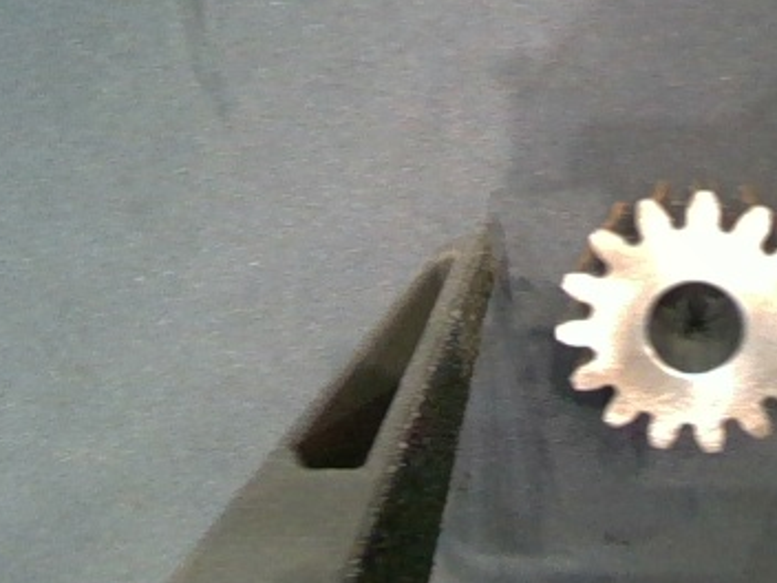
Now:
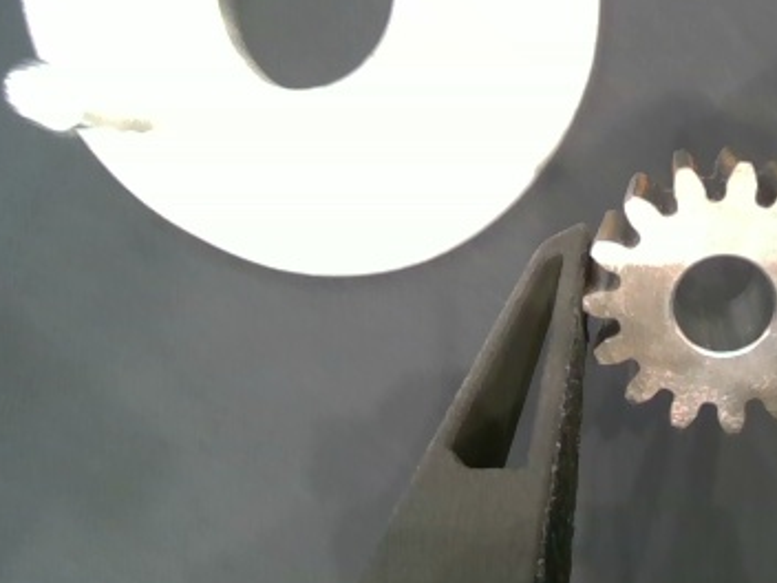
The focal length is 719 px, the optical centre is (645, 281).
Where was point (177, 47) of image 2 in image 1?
out of view
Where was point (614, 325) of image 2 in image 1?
on the gripper
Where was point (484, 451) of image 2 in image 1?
on the gripper
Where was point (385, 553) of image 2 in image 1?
on the gripper
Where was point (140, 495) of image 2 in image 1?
out of view
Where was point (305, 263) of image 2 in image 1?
out of view
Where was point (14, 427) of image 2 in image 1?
out of view
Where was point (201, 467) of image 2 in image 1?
out of view
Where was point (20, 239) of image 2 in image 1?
out of view
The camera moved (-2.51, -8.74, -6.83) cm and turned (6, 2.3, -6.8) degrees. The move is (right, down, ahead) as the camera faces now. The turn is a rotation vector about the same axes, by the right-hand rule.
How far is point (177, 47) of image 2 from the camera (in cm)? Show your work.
Match in image 1: out of view, so can't triangulate
Estimated depth ≈ 17.1 cm
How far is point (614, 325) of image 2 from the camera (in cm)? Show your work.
Match in image 1: it moves with the camera, so can't triangulate
Estimated depth ≈ 10.8 cm
